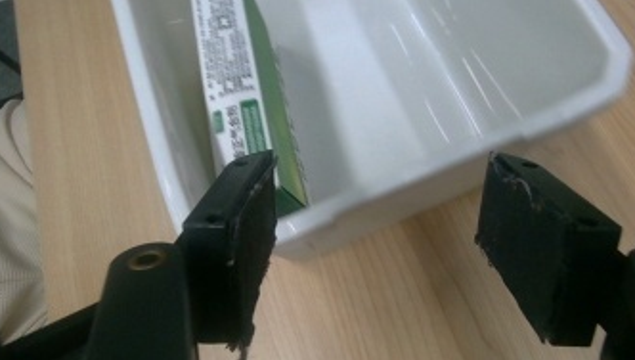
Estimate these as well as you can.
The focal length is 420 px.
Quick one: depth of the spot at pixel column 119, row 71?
330 millimetres

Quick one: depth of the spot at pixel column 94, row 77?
332 millimetres

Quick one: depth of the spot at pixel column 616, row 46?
146 millimetres

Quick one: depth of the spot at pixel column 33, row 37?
353 millimetres

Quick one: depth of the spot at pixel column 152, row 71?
174 millimetres

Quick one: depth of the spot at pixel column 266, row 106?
198 millimetres

